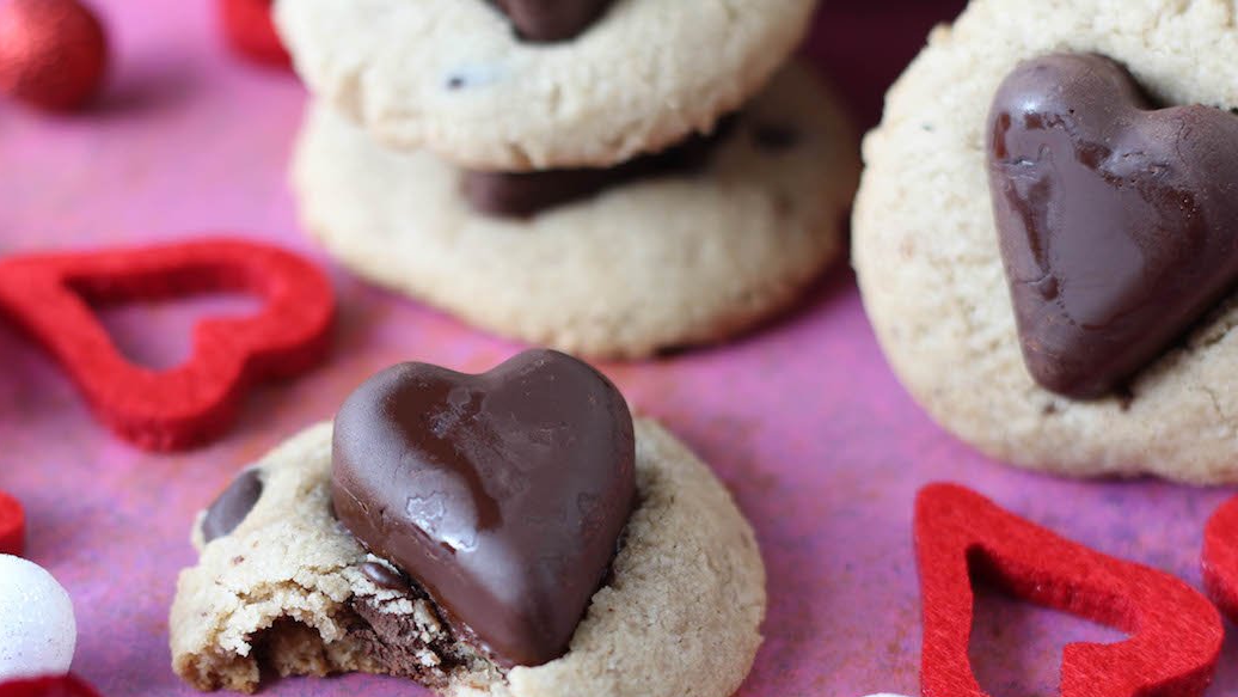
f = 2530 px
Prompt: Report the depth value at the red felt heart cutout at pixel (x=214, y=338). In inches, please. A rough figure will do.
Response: 11 in

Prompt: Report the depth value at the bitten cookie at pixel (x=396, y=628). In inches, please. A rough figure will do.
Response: 10 in

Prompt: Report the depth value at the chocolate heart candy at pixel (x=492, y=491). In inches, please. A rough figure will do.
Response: 10 in

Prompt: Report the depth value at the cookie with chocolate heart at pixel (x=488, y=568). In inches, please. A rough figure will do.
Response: 9 in

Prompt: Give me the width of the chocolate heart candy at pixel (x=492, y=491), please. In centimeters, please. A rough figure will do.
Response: 3 cm

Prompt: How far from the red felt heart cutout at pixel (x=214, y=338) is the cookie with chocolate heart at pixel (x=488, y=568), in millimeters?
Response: 65 mm

